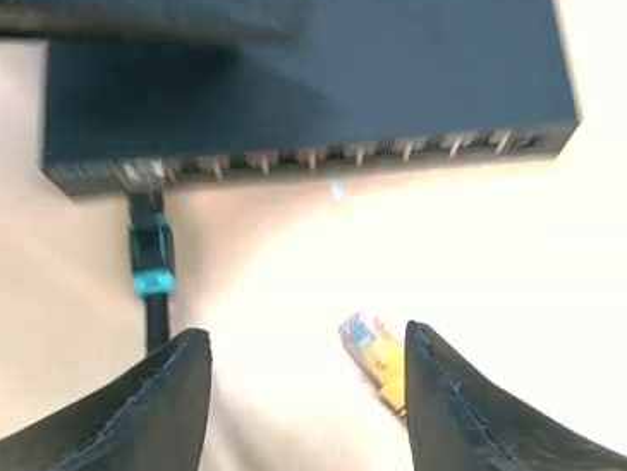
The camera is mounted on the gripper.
proximity winner the surface at (270, 162) vs the surface at (562, 435): The surface at (562, 435)
the surface at (40, 255) distance from lens: 21.3 centimeters
the surface at (241, 167) observed depth: 20.5 centimeters
viewer distance to the surface at (107, 184): 20.9 centimeters
camera range to the surface at (540, 181): 21.2 centimeters
depth of the surface at (206, 124): 19.7 centimeters
